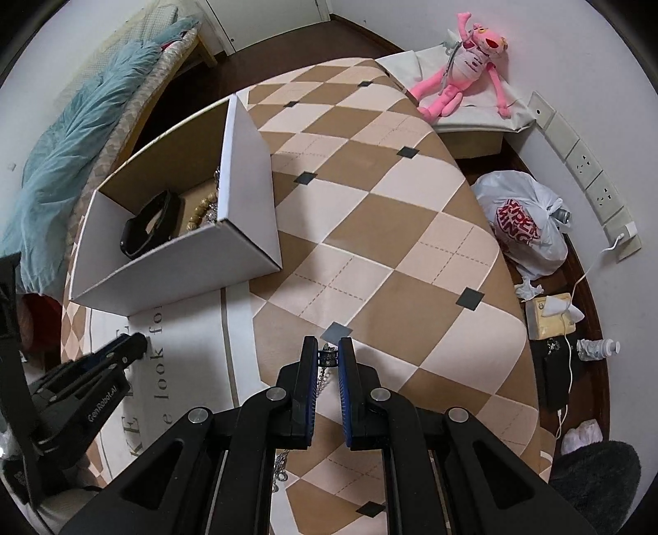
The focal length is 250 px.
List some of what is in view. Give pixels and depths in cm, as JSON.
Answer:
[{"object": "pale cushion", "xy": [473, 111], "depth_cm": 47.0}, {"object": "checked tablecloth", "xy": [391, 231], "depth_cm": 15.9}]

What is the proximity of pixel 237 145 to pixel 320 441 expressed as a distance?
0.183m

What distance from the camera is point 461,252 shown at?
0.144 meters

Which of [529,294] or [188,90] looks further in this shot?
[188,90]

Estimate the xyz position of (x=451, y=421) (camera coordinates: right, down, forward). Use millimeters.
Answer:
(35, 40, 58)

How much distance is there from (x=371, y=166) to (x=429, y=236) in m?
0.072

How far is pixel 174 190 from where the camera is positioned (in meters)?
0.209

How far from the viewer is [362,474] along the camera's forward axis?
0.119m

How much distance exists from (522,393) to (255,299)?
0.187 metres

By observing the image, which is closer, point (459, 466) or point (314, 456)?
point (459, 466)

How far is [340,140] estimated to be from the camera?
7.61 inches

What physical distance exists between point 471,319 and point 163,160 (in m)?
0.269

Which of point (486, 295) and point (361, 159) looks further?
point (361, 159)

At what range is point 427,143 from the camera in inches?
6.84

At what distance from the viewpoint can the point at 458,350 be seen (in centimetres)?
12.9

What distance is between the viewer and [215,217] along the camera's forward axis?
0.192 m

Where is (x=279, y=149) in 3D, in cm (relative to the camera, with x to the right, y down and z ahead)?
(-4.4, -11.9, 20.6)

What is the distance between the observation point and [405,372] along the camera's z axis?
0.133 meters
